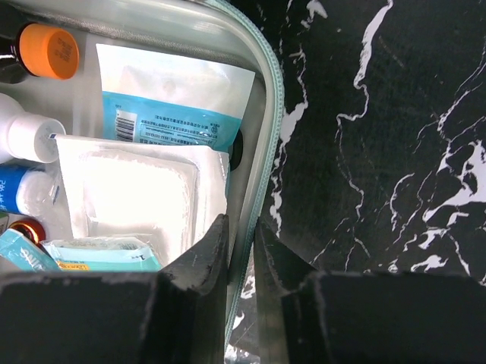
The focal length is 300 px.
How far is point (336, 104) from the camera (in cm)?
18.9
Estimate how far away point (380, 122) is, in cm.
18.8
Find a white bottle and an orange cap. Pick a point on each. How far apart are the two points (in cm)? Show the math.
White bottle: pixel (26, 132), depth ≈ 17.4 cm
Orange cap: pixel (49, 52), depth ≈ 16.3 cm
Difference in the image plane ≈ 4.7 cm
Depth difference = 17.4 - 16.3 = 1.1 cm
Distance = √(difference in the image plane² + depth difference²) = √(4.7² + 1.1²) = 4.8 cm
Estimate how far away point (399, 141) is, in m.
0.189
